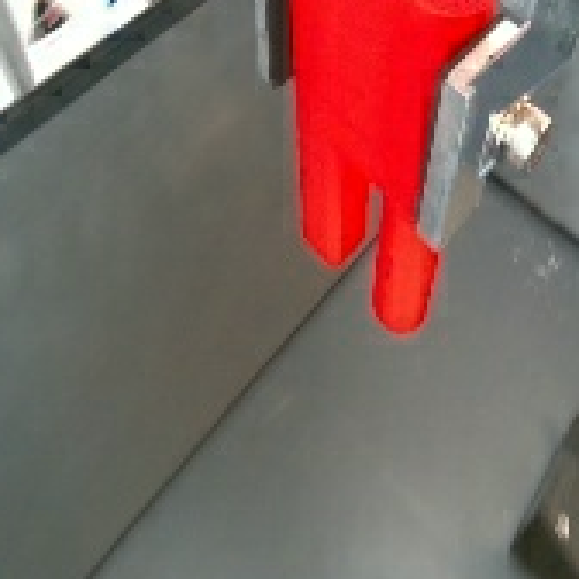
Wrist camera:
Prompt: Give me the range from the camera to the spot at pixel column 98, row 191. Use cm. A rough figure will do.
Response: 38cm from the camera.

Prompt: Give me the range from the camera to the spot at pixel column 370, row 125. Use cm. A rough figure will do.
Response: 14cm from the camera.

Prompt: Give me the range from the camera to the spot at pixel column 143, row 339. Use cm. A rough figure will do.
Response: 40cm from the camera.

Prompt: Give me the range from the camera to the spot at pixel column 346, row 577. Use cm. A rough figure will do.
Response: 39cm from the camera.

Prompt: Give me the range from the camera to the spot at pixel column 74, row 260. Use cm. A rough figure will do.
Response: 38cm from the camera.

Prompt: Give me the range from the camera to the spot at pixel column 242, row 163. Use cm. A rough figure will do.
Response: 43cm from the camera.

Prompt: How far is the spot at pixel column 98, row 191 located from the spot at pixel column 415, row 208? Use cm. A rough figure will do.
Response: 30cm or so.

